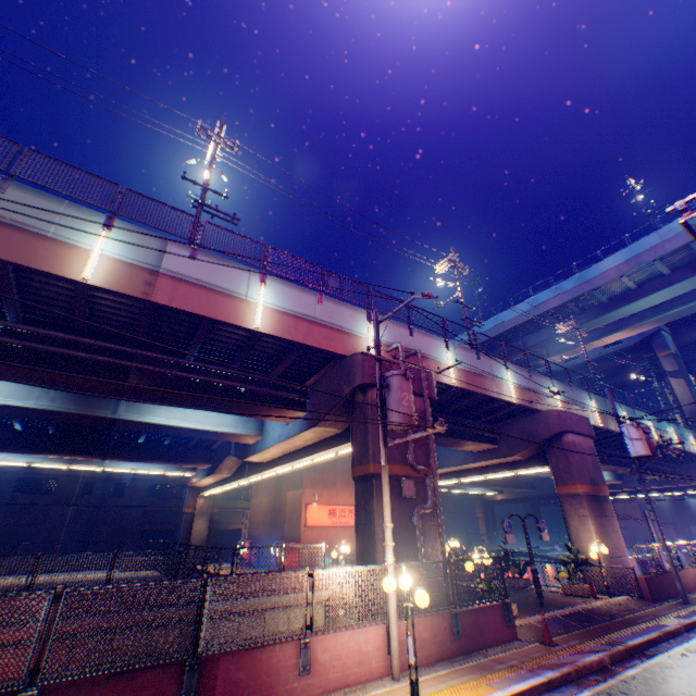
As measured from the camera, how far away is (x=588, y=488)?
1906 cm

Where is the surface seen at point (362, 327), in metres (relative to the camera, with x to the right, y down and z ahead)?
(0.64, -0.88, 15.23)

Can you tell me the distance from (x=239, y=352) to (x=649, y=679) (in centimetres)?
1508

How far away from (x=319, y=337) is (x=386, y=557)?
7.79 metres

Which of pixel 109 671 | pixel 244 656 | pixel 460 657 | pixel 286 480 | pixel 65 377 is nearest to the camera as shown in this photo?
pixel 109 671

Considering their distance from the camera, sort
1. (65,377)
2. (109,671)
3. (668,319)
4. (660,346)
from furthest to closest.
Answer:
(660,346), (668,319), (65,377), (109,671)

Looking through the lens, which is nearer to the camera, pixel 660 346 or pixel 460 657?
pixel 460 657

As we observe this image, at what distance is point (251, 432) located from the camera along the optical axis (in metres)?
19.8

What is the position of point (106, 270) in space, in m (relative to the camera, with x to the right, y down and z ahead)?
(-7.13, -2.29, 10.25)

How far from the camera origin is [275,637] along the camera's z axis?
23.0ft

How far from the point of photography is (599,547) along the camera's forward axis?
57.9 feet

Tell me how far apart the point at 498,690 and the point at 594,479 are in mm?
16482

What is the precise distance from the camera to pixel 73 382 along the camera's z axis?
491 inches

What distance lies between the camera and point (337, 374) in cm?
1441

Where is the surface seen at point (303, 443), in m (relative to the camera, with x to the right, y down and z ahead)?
(-2.26, 4.89, 17.89)

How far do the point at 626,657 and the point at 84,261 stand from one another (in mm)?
18950

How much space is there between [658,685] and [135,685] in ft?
36.5

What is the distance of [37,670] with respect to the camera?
17.3 ft

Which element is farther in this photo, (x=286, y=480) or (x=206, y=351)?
(x=286, y=480)

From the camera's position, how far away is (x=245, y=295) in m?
12.6

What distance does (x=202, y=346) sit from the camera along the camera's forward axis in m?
13.7

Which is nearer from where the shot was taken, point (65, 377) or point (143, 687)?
point (143, 687)

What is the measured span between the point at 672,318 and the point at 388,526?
4541 cm
